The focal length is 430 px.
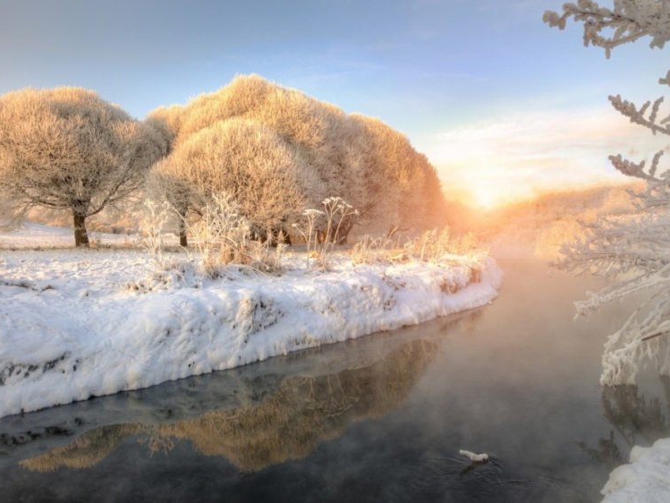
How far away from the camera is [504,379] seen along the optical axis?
23.5 feet

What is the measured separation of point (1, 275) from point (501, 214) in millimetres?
47869

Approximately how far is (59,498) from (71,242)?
20702mm

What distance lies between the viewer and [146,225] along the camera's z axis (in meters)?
10.8

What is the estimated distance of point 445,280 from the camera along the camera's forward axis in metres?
13.8

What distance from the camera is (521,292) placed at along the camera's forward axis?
16219 millimetres

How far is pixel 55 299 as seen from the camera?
8691 mm

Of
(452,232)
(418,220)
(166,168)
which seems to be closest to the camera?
(166,168)

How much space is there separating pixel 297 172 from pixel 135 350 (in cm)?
1275

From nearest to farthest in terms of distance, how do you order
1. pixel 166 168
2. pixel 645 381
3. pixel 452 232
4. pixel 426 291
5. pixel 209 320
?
1. pixel 645 381
2. pixel 209 320
3. pixel 426 291
4. pixel 166 168
5. pixel 452 232

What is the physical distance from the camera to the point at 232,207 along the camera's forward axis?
12024 mm

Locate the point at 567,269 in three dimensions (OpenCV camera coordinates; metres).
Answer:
(3.25, 0.25, 5.70)

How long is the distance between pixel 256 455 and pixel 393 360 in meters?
4.00

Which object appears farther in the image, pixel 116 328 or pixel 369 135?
pixel 369 135

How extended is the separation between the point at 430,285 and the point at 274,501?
9.84 m

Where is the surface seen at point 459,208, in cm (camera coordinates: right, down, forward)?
(1479, -503, 4937)

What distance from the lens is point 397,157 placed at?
94.6 ft

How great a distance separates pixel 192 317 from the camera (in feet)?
27.3

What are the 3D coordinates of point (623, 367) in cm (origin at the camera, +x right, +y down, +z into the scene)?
(458, 184, 640)

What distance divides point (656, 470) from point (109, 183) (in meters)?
21.4

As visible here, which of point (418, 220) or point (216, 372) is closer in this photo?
point (216, 372)

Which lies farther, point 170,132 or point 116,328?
point 170,132

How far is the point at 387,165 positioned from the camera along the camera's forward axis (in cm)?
2829
